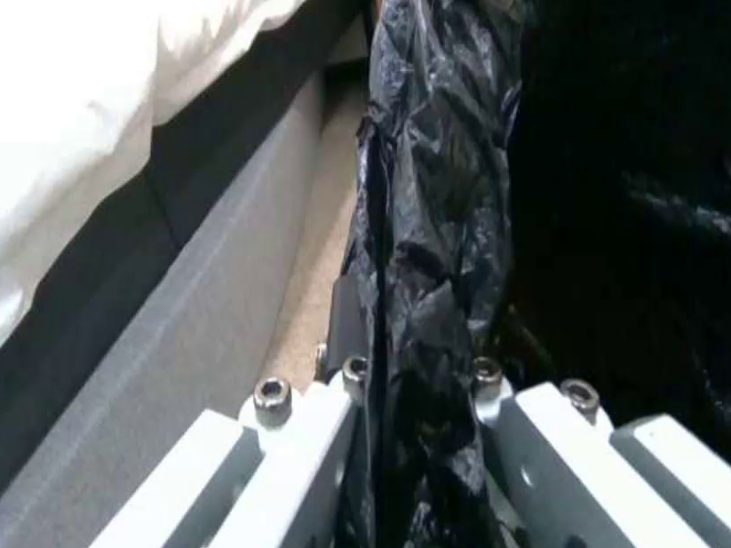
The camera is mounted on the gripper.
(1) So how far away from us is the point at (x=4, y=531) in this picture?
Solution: 34.0 cm.
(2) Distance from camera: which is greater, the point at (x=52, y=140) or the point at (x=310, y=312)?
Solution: The point at (x=310, y=312).
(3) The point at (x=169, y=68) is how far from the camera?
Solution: 43.6 cm.
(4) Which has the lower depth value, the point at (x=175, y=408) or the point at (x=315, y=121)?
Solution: The point at (x=175, y=408).
